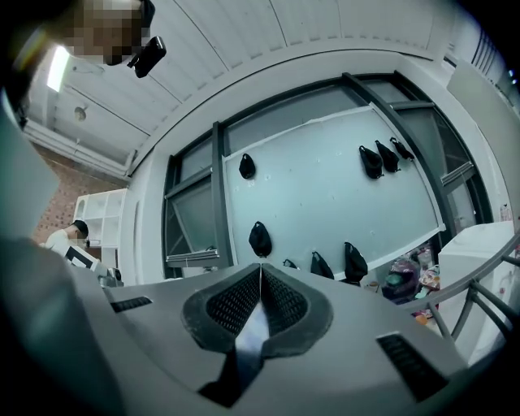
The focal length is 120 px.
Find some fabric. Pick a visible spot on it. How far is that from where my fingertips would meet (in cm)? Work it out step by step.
Where the fingertips would meet: pixel (253, 260), depth ≈ 10.7 cm
Fabric: pixel (261, 243), depth ≈ 79.6 cm
Forward = object depth − fingertip depth = 79.6 − 10.7 = 68.9 cm
Right of the fingertips ≈ 1.0 cm
Down from the fingertips ≈ 21.6 cm
Straight-line distance = √(forward² + right² + down²) = √(68.9² + 1.0² + 21.6²) = 72.2 cm
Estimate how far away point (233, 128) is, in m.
1.424
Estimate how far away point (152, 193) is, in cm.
125.0
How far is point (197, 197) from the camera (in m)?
1.335
